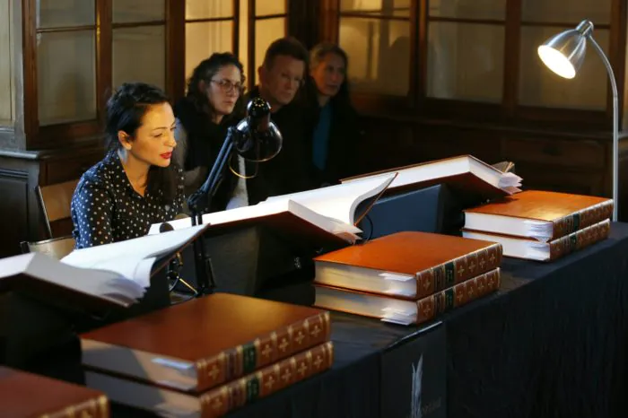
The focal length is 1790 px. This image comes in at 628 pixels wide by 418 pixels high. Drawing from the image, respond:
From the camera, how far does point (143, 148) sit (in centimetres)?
459

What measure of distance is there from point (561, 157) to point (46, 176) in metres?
2.63

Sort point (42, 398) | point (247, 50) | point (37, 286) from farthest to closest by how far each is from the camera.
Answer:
point (247, 50) > point (37, 286) > point (42, 398)

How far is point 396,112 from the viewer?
9.63 m

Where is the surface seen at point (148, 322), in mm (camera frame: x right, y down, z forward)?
(-254, 174, 2755)

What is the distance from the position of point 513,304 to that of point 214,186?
77cm

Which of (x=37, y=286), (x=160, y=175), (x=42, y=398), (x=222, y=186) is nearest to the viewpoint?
(x=42, y=398)

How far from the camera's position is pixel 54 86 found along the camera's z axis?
7.46 metres

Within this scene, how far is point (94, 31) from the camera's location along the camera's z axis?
765 cm

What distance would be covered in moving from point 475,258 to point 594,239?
101 cm

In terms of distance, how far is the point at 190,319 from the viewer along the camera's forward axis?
9.13 ft

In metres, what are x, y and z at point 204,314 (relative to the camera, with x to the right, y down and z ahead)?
(-0.17, 0.17, 2.84)

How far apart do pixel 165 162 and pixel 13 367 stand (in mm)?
1827

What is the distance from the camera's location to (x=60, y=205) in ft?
22.7

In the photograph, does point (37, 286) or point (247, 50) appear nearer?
point (37, 286)

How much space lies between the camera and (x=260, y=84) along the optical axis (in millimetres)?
7872

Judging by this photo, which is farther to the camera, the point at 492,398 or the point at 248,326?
the point at 492,398

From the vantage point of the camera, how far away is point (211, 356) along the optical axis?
2.46 m

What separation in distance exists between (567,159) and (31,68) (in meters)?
2.72

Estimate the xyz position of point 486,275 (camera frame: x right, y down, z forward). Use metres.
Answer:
(0.35, 0.14, 3.67)

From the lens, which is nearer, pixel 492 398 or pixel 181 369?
pixel 181 369

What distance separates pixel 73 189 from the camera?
6.95m

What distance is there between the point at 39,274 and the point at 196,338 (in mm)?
248
